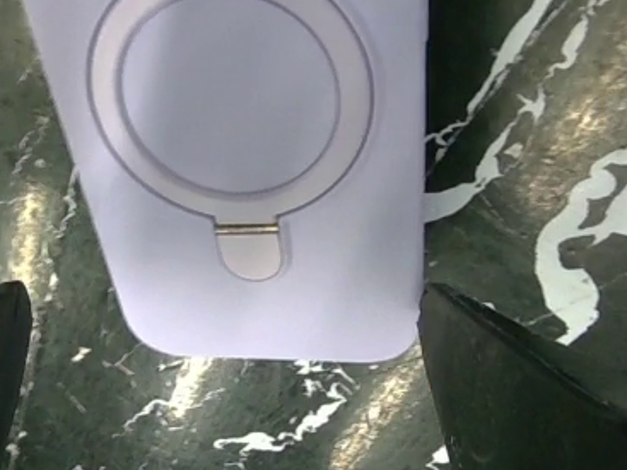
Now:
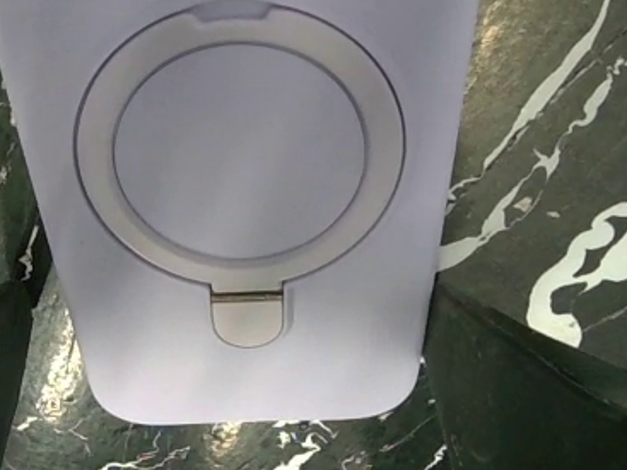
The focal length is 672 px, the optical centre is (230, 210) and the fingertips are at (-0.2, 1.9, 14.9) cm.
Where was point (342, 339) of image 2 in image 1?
[339, 276]
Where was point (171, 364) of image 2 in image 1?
[188, 296]
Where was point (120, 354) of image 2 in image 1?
[144, 285]
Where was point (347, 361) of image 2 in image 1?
[347, 300]
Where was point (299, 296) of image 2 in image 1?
[294, 230]
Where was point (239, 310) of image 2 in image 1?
[241, 242]
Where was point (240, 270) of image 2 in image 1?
[238, 204]
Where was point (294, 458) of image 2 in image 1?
[322, 409]
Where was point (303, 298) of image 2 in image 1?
[297, 232]
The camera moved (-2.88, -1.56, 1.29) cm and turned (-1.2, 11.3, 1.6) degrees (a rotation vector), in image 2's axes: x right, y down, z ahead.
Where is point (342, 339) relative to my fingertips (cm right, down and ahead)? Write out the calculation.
Match in image 1: (339, 276)
Lens distortion: small
With the camera's turn undone = (339, 276) rotated by (1.2, -11.3, -1.6) degrees = (207, 260)
Shift in x = 207 - 342 = -135 px
Pixels from centre = 207 - 230 = -23 px
Depth = (focal length · move right - pixels from centre · move ahead) / shift = (672 · (-2.88) - (-23) · 1.29) / (-135) = (-1935.36 - (-29.67)) / (-135) = -1905.69 / (-135) = 14.1 cm
Right of the camera = (x - centre x) · depth / focal length = (342 - 230) · 14.1 / 672 = 2.4 cm
Down from the camera = (y - centre y) · depth / focal length = (339 - 210) · 14.1 / 672 = 2.7 cm
From the fingertips = (right, down, depth) - fingertips = (2.4, 2.7, 14.1) - (-0.2, 1.9, 14.9) = (2.6, 0.8, -0.8) cm
Would the fingertips close on that exact spot? maybe
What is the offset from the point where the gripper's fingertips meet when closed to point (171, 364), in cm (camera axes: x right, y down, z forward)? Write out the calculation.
Match in image 1: (188, 296)
Lens distortion: small
With the camera's turn undone = (188, 296) rotated by (1.2, -11.3, -1.6) degrees = (54, 287)
Shift in x = 54 - 171 = -117 px
Pixels from centre = 54 - 230 = -176 px
Depth = (focal length · move right - pixels from centre · move ahead) / shift = (672 · (-2.88) - (-176) · 1.29) / (-117) = (-1935.36 - (-227.04)) / (-117) = -1708.32 / (-117) = 14.6 cm
Right of the camera = (x - centre x) · depth / focal length = (171 - 230) · 14.6 / 672 = -1.3 cm
Down from the camera = (y - centre y) · depth / focal length = (364 - 210) · 14.6 / 672 = 3.3 cm
From the fingertips = (right, down, depth) - fingertips = (-1.3, 3.3, 14.6) - (-0.2, 1.9, 14.9) = (-1.1, 1.4, -0.3) cm
Would the fingertips close on that exact spot? yes
